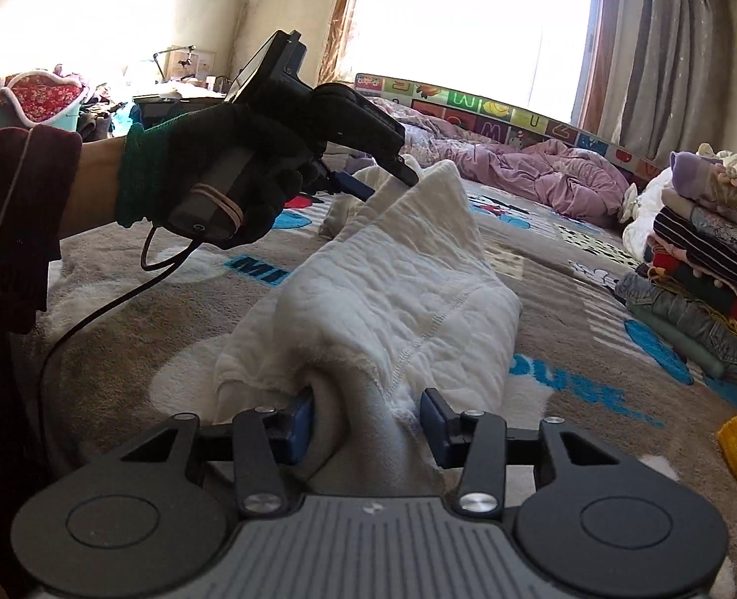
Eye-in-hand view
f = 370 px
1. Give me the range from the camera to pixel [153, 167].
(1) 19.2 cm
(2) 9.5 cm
1
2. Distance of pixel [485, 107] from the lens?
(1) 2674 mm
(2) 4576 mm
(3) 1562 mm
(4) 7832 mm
3
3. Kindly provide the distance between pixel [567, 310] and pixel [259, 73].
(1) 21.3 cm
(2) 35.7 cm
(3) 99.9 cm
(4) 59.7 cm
2
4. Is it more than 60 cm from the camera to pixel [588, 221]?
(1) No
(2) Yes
2
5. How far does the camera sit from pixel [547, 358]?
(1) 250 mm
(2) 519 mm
1
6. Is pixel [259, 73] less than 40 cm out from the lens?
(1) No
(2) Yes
2
